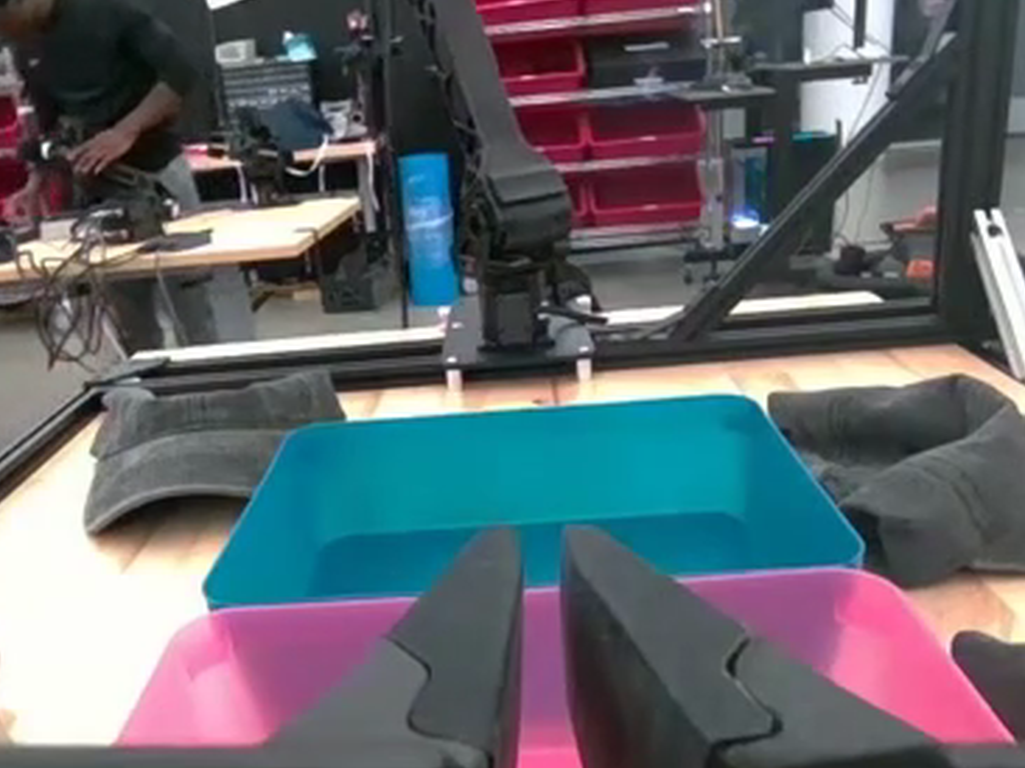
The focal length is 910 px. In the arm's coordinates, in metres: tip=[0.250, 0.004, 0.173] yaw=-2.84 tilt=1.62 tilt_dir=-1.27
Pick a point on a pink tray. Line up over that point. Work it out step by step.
Pink tray: pixel (875, 674)
Going straight down, the gripper lands: below the image
Offset right in the image: about 0.129 m
Offset up in the image: about 0.188 m
Image right, in the arm's axes = (cos(yaw), sin(yaw)) = (cos(-2.84), sin(-2.84)) = (-0.955, -0.297)
Image up, in the arm's axes = (-sin(yaw), cos(yaw)) = (0.297, -0.955)
Move = offset right * image right + offset up * image up = 0.129 * (-0.955, -0.297) + 0.188 * (0.297, -0.955) = (-0.067, -0.218) m
Target = tip + move = (0.250, 0.004) + (-0.067, -0.218) = (0.183, -0.214) m
Distance to move = sqrt((-0.067)^2 + (-0.218)^2) = 0.228 m
Lined up before moving (within 0.02 m)? 0.228 >= 0.02, so no
